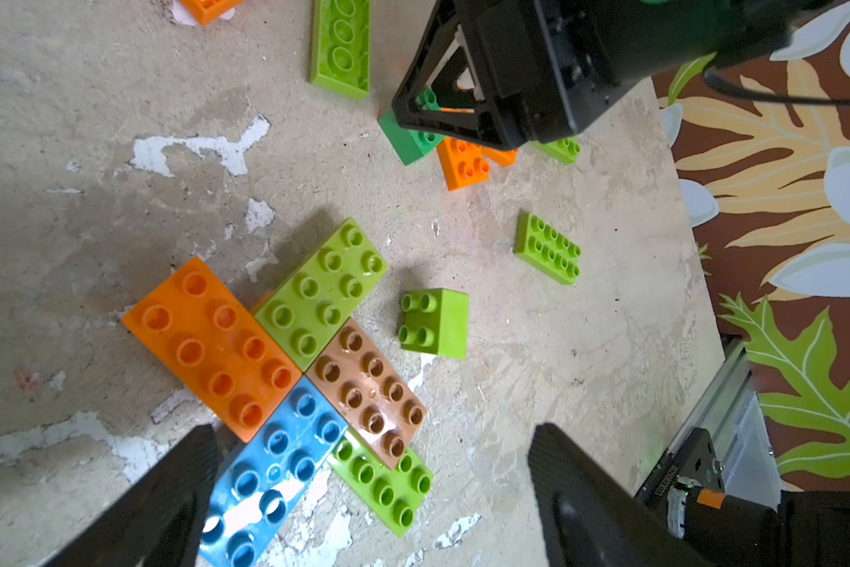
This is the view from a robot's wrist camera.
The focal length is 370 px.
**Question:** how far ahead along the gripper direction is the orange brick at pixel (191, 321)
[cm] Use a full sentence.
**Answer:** Projected onto the approach axis, the distance from the fingertips to the orange brick at pixel (191, 321) comes to 4.7 cm.

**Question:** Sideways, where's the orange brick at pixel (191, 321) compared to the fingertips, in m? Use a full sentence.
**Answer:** The side offset from the fingertips to the orange brick at pixel (191, 321) works out to 0.070 m to the left.

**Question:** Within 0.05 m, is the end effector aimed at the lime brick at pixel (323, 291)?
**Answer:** yes

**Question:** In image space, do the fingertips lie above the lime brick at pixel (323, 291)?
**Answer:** No.

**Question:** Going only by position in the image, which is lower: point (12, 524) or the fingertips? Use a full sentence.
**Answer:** In the image, point (12, 524) appears lower than the fingertips.

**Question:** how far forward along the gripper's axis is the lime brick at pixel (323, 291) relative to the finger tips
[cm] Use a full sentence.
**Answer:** The forward offset of the lime brick at pixel (323, 291) from the gripper's fingertips along the approach axis is 7.8 cm.

